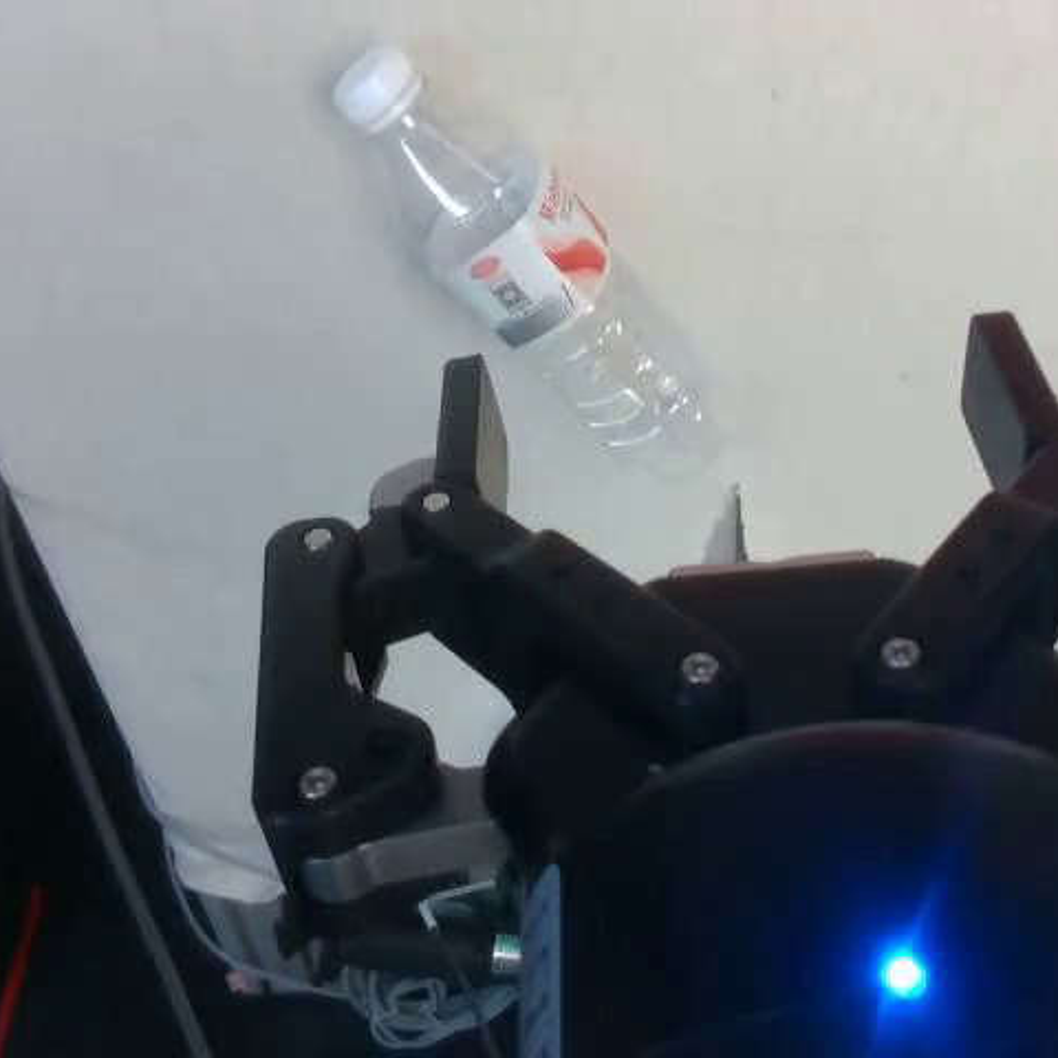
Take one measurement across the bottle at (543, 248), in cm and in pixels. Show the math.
Physical span ≈ 6.5 cm
Edge pixels: (476, 315), (587, 205)
Apparent span = √((587 - 476)² + (315 - 205)²) = 156 px
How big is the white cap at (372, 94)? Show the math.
Physical span ≈ 3.2 cm
Edge pixels: (348, 119), (409, 58)
Apparent span = √((409 - 348)² + (119 - 58)²) = 86 px
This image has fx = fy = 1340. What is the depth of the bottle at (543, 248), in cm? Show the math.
Depth = focal length × physical span / apparent span = 1340 × 6.5 / 156 = 55.8 cm
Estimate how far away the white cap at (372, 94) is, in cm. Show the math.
Depth = focal length × physical span / apparent span = 1340 × 3.2 / 86 = 49.9 cm
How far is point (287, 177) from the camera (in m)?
0.576
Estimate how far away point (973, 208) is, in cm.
58.7
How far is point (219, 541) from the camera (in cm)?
72.4
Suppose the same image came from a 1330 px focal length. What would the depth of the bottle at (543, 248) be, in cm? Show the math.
Depth = focal length × physical span / apparent span = 1330 × 6.5 / 156 = 55.4 cm
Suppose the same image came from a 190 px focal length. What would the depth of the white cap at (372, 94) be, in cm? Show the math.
Depth = focal length × physical span / apparent span = 190 × 3.2 / 86 = 7.1 cm
